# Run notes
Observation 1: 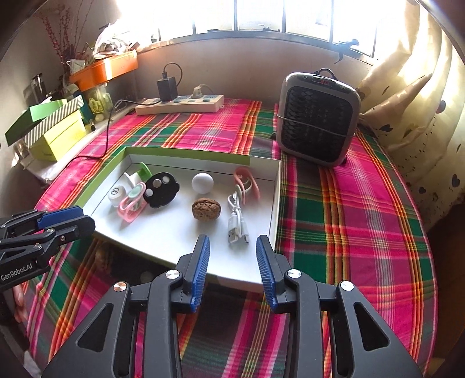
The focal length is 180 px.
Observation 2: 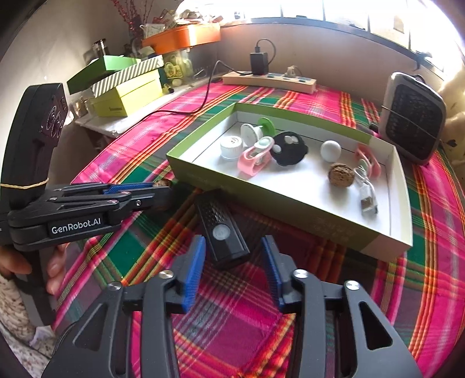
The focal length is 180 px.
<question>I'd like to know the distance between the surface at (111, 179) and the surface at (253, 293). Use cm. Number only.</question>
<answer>24</answer>
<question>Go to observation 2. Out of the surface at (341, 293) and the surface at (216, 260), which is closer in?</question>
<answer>surface at (341, 293)</answer>
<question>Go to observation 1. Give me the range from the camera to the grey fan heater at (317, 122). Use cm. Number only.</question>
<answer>21</answer>
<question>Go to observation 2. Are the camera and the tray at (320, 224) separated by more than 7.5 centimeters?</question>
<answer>yes</answer>
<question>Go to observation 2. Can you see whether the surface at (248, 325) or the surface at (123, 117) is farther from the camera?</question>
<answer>surface at (123, 117)</answer>
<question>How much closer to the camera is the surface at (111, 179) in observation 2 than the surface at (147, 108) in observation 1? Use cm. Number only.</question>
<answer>19</answer>
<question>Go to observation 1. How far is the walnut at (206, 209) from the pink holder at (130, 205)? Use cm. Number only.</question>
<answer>9</answer>
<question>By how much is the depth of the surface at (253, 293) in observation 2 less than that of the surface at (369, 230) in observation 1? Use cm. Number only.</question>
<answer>6</answer>
